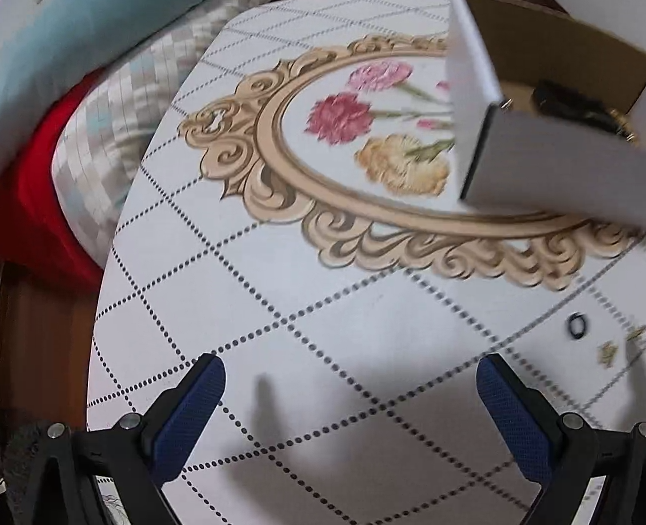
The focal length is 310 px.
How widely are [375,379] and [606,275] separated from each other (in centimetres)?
13.9

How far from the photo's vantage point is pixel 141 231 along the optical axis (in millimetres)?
185

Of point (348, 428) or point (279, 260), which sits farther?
point (279, 260)

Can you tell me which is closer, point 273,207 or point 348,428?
point 348,428

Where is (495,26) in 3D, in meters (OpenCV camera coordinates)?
(0.104, -0.151, 0.127)

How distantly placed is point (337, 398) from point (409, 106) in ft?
0.571

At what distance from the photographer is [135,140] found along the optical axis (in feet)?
0.822

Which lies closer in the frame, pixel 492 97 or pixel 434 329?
pixel 492 97

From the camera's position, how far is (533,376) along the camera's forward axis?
111 millimetres

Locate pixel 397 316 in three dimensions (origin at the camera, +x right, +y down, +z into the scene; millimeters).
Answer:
(33, 24, 135)

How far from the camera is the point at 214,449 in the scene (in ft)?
0.430

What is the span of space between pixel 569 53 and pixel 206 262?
0.274 metres

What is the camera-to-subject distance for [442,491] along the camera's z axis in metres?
0.104

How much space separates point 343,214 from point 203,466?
0.512 feet

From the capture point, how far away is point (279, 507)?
11.6cm

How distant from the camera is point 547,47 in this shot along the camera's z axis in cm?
12.4

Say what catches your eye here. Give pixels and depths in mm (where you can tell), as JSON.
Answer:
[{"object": "teal duvet", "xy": [97, 27]}, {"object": "table", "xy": [347, 337], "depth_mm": 137}]

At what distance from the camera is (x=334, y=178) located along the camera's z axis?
16.5 centimetres
